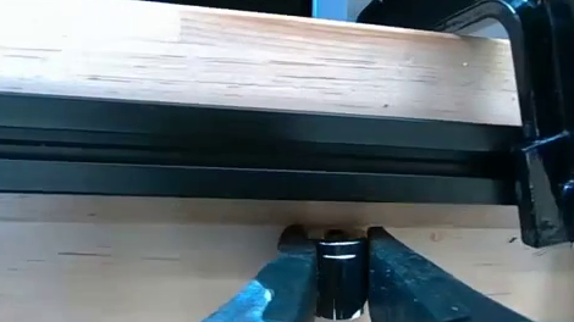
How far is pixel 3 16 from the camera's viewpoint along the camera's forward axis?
8.0 cm

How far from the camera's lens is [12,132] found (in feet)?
0.251

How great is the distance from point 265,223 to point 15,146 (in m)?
0.056

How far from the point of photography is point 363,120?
0.267 feet

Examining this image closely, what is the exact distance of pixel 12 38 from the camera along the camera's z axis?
0.080 meters

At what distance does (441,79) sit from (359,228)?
44 millimetres

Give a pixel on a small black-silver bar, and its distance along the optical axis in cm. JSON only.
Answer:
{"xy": [337, 268], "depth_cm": 9.0}

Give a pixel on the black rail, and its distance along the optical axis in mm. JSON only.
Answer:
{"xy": [211, 159], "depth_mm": 83}

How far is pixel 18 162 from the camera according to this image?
7.7 centimetres

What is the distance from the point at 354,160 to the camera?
86 mm

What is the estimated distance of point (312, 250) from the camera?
89 millimetres

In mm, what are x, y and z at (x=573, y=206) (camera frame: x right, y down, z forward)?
(62, 10, 82)

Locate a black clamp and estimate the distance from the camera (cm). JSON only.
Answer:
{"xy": [572, 104], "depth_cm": 7.9}

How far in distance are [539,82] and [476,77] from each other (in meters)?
0.013

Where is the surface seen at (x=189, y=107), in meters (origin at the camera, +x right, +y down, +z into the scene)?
(-0.019, -0.010, 0.078)

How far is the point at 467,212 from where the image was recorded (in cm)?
11.1

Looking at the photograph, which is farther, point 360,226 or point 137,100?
point 360,226

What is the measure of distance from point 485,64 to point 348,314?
6.7 centimetres
